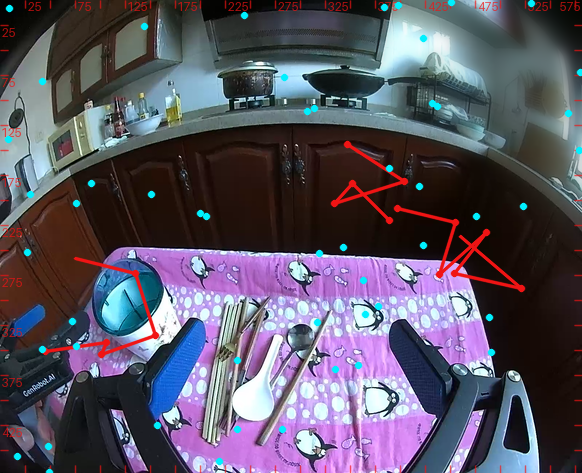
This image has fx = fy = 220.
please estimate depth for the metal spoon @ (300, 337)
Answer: 33.5 centimeters
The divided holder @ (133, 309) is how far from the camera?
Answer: 28.3 centimeters
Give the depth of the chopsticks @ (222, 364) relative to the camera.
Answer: 29.7 centimeters
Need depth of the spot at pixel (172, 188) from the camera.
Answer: 79.1 centimeters
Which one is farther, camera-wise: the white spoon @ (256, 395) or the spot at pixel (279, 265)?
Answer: The spot at pixel (279, 265)
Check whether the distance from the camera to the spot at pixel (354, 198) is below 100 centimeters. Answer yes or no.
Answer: Yes
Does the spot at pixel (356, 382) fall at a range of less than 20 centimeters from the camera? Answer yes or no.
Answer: No
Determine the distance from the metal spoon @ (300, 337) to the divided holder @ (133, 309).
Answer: 27.3 centimeters
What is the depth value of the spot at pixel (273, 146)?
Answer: 69.0 centimeters
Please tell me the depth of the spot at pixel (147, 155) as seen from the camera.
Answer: 68.7 centimeters
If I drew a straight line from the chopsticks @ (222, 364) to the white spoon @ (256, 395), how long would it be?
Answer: 7.2 centimeters
